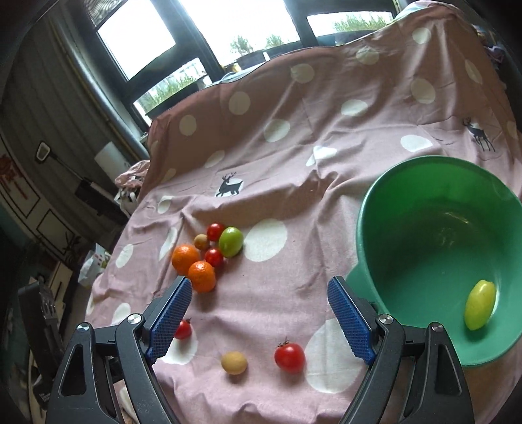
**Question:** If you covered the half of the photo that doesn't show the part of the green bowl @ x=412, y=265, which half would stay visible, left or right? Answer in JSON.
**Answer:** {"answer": "right"}

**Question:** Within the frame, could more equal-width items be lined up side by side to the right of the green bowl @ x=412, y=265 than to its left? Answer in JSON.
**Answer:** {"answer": "no"}

